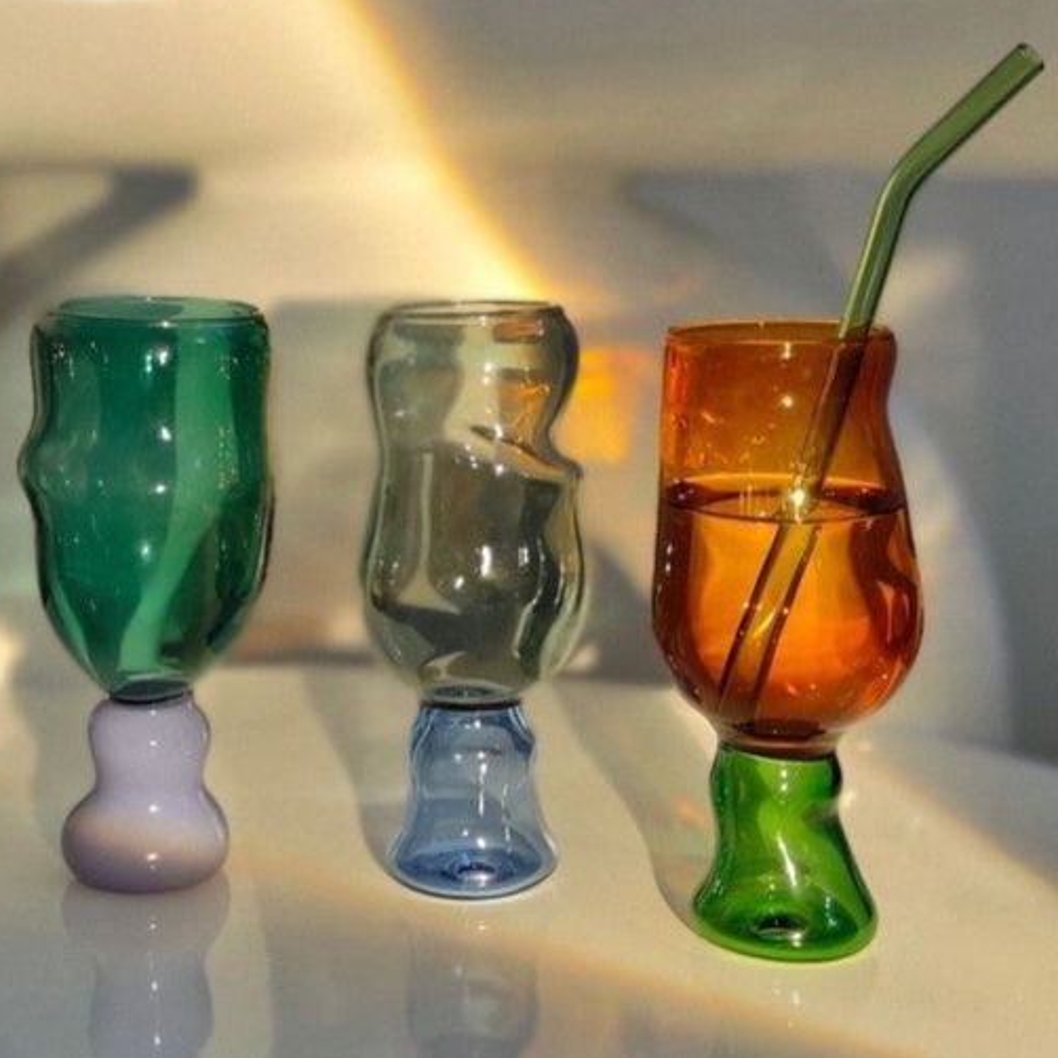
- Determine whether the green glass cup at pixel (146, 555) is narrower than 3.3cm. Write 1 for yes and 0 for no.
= 0
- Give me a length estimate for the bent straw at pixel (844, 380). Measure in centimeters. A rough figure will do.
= 19
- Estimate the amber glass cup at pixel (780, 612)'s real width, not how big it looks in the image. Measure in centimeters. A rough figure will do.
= 7
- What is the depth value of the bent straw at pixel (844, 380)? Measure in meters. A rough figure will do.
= 0.71
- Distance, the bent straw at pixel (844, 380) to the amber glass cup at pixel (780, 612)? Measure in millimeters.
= 63
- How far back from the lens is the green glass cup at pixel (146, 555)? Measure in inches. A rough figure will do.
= 29
